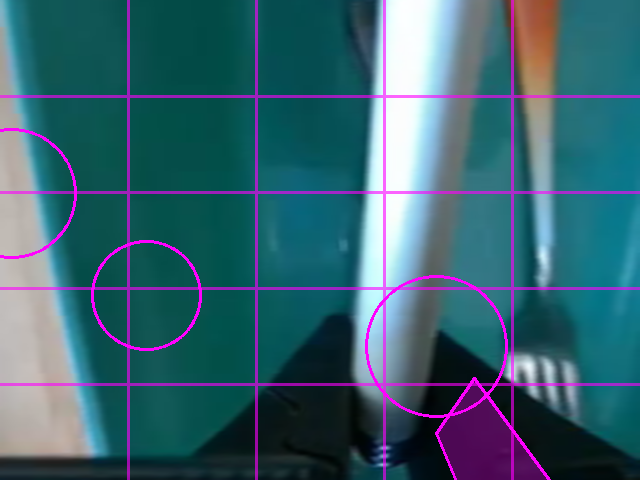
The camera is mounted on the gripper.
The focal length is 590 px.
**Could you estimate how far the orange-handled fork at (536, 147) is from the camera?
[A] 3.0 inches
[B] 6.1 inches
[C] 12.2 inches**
B

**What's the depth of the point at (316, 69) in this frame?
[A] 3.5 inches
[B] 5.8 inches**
B

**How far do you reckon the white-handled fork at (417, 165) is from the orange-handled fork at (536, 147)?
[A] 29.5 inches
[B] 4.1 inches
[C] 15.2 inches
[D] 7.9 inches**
B

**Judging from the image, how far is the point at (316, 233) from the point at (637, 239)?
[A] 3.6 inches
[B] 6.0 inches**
A

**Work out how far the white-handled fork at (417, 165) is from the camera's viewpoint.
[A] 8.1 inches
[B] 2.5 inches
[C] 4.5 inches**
B

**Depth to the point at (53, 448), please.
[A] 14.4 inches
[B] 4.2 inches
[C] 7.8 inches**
C

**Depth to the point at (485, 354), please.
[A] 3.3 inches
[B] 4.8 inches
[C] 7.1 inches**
C

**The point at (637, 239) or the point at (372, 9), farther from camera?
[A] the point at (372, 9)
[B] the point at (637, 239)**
B

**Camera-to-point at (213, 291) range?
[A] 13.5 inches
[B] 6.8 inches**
B

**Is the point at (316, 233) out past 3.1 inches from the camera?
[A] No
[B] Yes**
B

